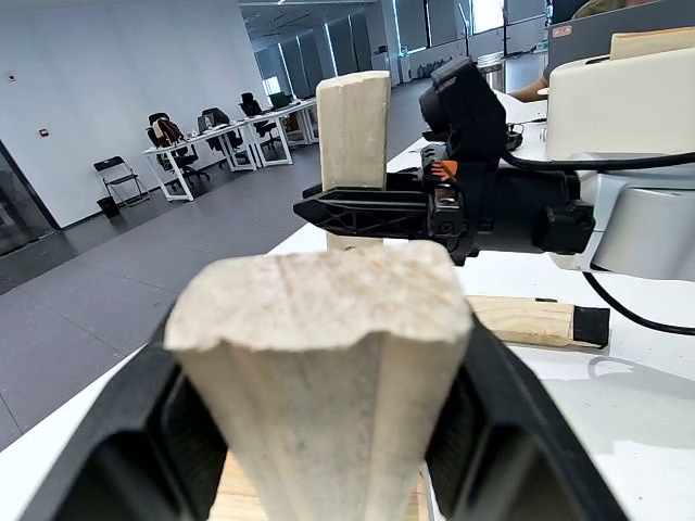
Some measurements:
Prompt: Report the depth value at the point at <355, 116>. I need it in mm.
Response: 166 mm

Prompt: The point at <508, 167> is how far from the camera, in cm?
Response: 17.7 cm

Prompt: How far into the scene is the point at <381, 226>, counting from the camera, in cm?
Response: 17.5 cm

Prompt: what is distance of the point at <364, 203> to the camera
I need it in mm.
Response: 173 mm

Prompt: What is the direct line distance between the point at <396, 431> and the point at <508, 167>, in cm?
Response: 16.5 cm

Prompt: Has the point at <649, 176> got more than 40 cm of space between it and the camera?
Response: no

